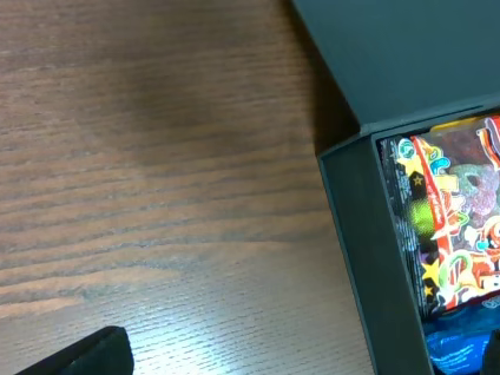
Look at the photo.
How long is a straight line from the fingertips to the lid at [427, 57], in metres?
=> 0.198
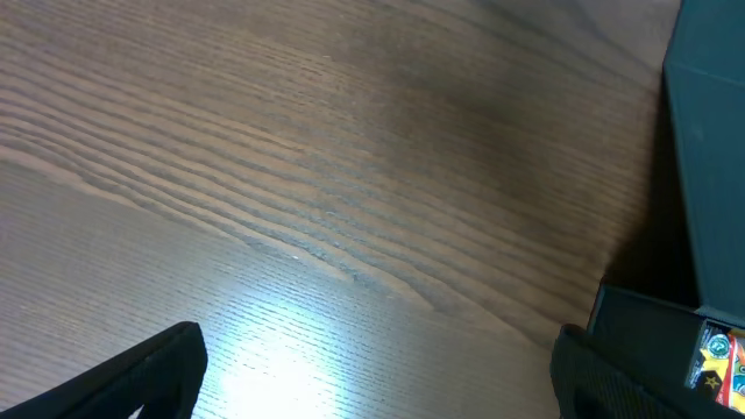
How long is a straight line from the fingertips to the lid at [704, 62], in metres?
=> 0.328
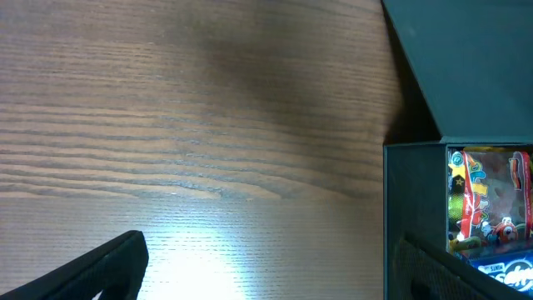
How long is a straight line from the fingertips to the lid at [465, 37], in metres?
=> 0.312
